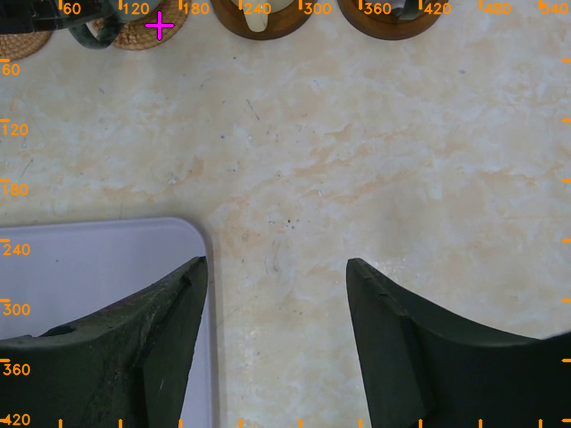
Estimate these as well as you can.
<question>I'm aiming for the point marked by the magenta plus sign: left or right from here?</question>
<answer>Left.</answer>
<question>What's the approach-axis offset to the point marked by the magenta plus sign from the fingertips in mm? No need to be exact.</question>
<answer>287 millimeters.</answer>
